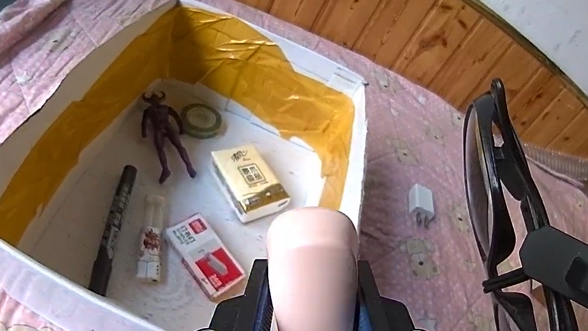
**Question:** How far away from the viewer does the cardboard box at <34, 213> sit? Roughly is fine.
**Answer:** ~22 centimeters

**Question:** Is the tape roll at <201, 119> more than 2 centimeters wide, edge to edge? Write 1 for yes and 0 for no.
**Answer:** 1

